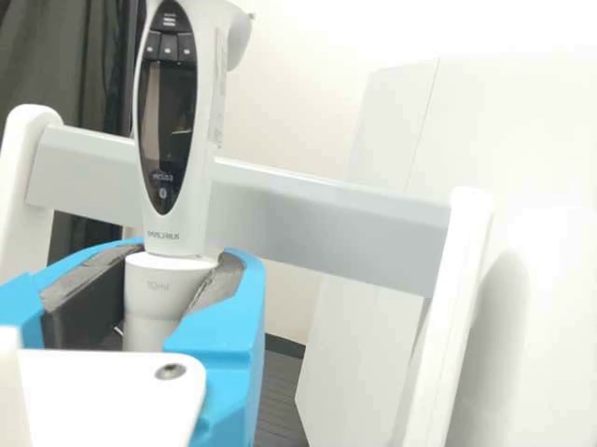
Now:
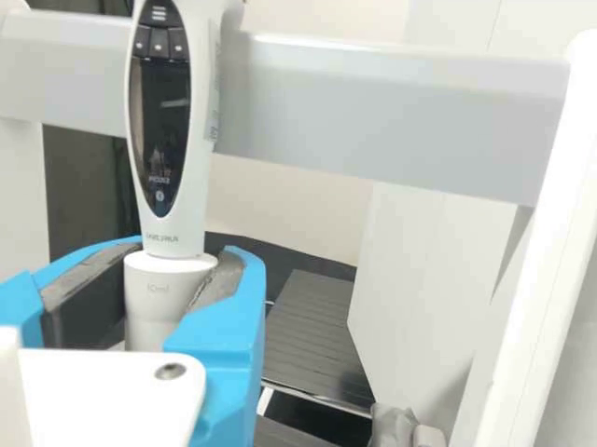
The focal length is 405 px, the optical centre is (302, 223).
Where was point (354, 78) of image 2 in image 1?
[312, 201]
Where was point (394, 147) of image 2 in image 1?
[338, 250]
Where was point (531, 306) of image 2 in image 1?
[431, 371]
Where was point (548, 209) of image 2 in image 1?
[440, 301]
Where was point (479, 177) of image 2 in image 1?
[396, 275]
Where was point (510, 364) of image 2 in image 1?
[419, 416]
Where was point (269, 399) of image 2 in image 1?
out of view
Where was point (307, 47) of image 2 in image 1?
[281, 177]
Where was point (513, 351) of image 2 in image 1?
[420, 406]
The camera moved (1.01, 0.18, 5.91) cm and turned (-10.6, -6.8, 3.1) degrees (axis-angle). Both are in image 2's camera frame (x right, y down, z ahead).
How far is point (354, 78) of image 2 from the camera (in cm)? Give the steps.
Match in image 1: (312, 201)
Lens distortion: small
Corrected for the turn = (312, 201) rotated by (10.6, 6.8, -3.1) degrees = (358, 122)
Shift in y = 122 - 78 = 44 px
Pixels from centre = 122 - 223 = -101 px
Depth = (focal length × move down - pixels from centre × move ahead) / shift = (405 × 0.18 - (-101) × 5.91) / 44 = (72.9 - (-596.91)) / 44 = 669.81 / 44 = 15.2 cm
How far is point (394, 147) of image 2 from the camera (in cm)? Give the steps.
Match in image 1: (338, 250)
Lens distortion: small
Corrected for the turn = (338, 250) rotated by (10.6, 6.8, -3.1) degrees = (387, 171)
Shift in y = 171 - 147 = 24 px
Pixels from centre = 171 - 223 = -52 px
Depth = (focal length × move down - pixels from centre × move ahead) / shift = (405 × 0.18 - (-52) × 5.91) / 24 = (72.9 - (-307.32)) / 24 = 380.22 / 24 = 15.8 cm
